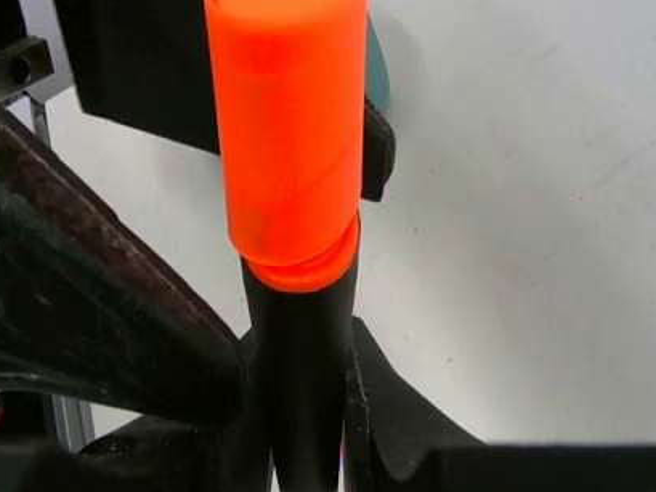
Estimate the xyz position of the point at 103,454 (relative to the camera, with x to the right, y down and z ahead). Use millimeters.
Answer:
(-25, 23, 69)

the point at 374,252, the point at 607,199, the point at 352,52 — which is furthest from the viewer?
the point at 374,252

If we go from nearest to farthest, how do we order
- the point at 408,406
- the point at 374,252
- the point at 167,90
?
1. the point at 408,406
2. the point at 167,90
3. the point at 374,252

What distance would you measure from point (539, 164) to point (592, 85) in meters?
0.072

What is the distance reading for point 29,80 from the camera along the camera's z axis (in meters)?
0.146

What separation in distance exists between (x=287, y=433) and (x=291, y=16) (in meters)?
0.072

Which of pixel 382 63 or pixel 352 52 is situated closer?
pixel 352 52

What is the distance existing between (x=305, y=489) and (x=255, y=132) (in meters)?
0.083

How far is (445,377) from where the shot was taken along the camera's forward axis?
1.232 ft

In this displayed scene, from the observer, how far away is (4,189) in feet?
0.216

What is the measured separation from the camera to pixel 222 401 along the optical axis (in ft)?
0.271

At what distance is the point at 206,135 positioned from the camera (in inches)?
5.38

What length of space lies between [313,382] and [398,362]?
0.300m

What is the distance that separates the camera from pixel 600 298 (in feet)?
1.200

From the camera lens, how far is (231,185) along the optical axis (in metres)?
0.072

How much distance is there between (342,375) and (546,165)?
35.6 centimetres

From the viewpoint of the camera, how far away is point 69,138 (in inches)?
23.85

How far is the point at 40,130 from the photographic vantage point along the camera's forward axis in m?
0.633

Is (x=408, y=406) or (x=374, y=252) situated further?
(x=374, y=252)

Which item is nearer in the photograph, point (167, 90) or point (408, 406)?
point (408, 406)

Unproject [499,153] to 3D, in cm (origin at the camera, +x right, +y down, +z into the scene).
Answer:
(12.0, -6.4, 43.6)

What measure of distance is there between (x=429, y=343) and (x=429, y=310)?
0.023 m

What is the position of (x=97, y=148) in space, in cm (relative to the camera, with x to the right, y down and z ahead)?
(-21.3, -9.0, 58.4)
